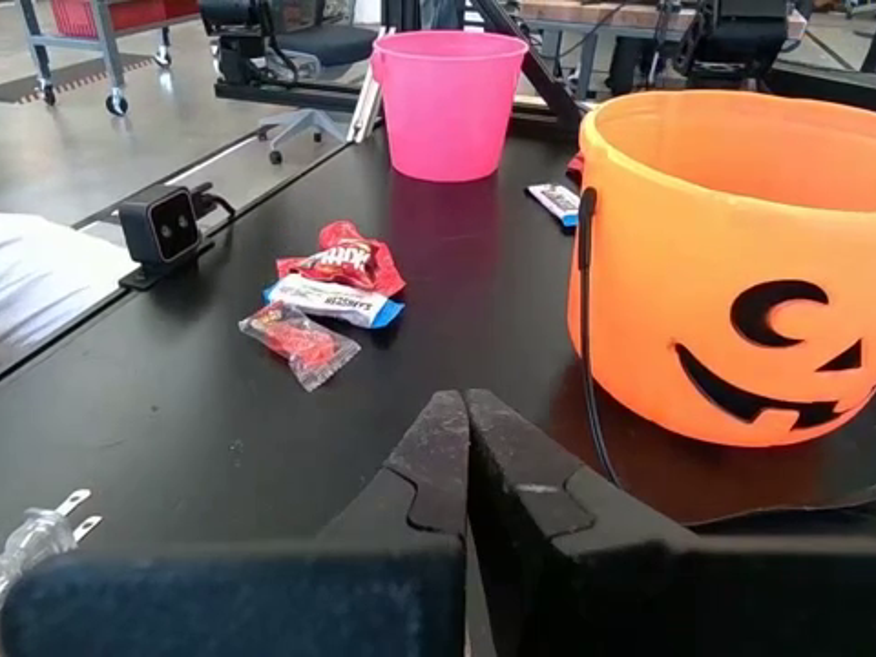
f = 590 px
Relative to the red candy packet located at column 316, row 349, is a leftward gripper move in the camera view a move toward or away from it?
Toward.
Nudging the orange bucket located at column 791, row 238 so it sits nearer the image's vertical centre line means moving it which way, left or right?
Left.
Which way, left or right, should a helper shove the red candy packet located at column 316, row 349, as seen by the camera, so the gap between it and the gripper shrinks?
Right.
